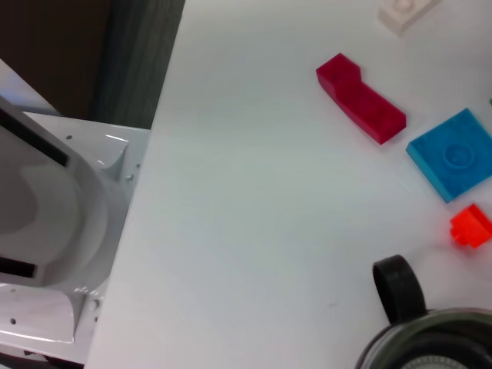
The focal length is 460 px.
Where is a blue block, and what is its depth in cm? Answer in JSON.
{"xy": [453, 154], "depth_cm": 20.8}
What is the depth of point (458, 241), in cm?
20.5
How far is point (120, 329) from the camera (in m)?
0.214
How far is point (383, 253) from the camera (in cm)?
21.0
